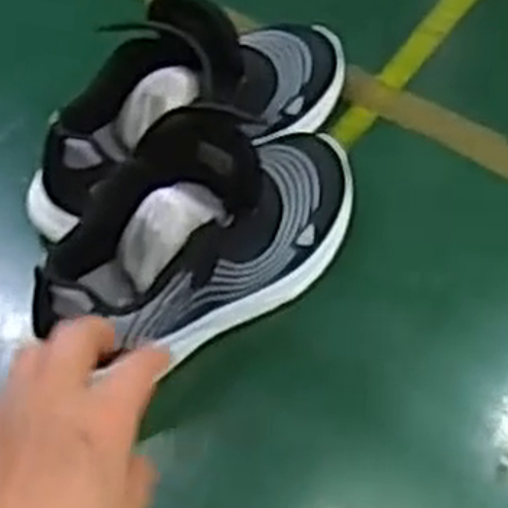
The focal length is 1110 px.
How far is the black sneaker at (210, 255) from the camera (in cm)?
63.0
